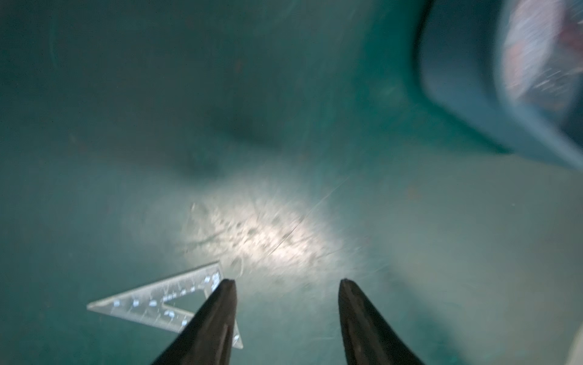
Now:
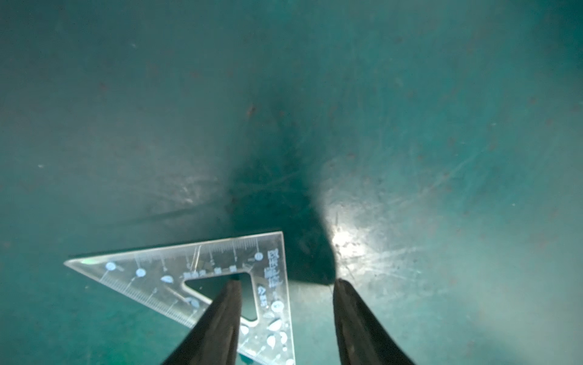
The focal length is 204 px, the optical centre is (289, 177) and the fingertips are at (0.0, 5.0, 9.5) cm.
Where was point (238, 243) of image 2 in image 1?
[194, 274]
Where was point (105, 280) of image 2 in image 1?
[113, 312]
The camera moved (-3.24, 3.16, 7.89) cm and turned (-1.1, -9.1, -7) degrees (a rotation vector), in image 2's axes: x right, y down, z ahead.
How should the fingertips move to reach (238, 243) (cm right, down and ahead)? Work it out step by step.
Match in image 1: (194, 274)
Lens distortion: small
Corrected for the turn = (194, 274) rotated by (1.1, 9.1, 7) degrees = (222, 254)
Shift in x = 222 − 238 = -16 px
Pixels from centre = 222 − 289 = -67 px
Depth = (focal length × move right − pixels from centre × move ahead) / shift = (204 × (-3.24) − (-67) × 7.89) / (-16) = (-660.96 − (-528.63)) / (-16) = -132.33 / (-16) = 8.3 cm
Right of the camera ≈ -2.0 cm
Down from the camera ≈ 2.5 cm
Offset = (right, down, depth) − fingertips = (-2.0, 2.5, 8.3) − (0.0, 5.0, 9.5) = (-2.0, -2.5, -1.2) cm
Between the fingers? no
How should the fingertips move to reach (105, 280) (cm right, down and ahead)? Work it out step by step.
Match in image 1: (113, 312)
Lens distortion: small
Corrected for the turn = (113, 312) rotated by (1.1, 9.1, 7) degrees = (152, 274)
Shift in x = 152 − 105 = 47 px
Pixels from centre = 152 − 289 = -137 px
Depth = (focal length × move right − pixels from centre × move ahead) / shift = (204 × (-3.24) − (-137) × 7.89) / 47 = (-660.96 − (-1080.93)) / 47 = 419.97 / 47 = 8.9 cm
Right of the camera ≈ -8.0 cm
Down from the camera ≈ 4.2 cm
Offset = (right, down, depth) − fingertips = (-8.0, 4.2, 8.9) − (0.0, 5.0, 9.5) = (-8.0, -0.8, -0.6) cm
Between the fingers? no
